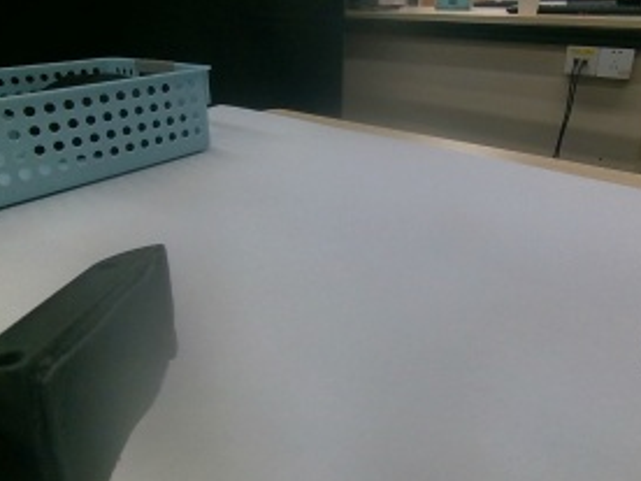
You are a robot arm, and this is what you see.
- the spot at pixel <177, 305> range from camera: 28.8 cm.
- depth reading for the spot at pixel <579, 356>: 22.6 cm.
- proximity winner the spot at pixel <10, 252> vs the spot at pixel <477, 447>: The spot at pixel <477, 447>.
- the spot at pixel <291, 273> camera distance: 31.2 cm.
